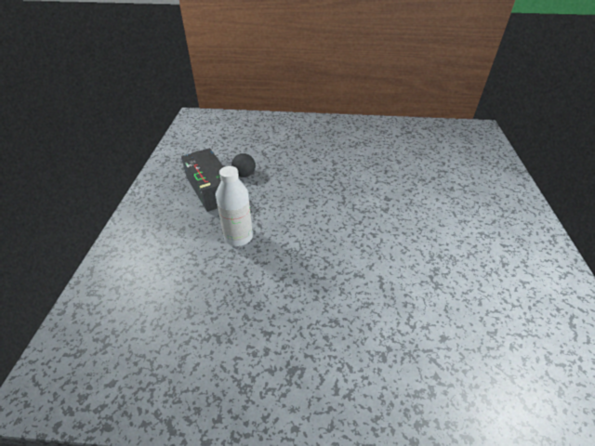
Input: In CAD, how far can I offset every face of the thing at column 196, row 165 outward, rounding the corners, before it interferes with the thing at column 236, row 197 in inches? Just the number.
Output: 3
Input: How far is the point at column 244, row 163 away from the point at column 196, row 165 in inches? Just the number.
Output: 4
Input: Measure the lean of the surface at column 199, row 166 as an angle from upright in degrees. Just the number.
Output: 90
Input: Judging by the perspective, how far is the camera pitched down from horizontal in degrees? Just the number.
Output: 44
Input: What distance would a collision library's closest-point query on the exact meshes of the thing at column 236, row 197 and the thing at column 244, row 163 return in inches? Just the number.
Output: 6
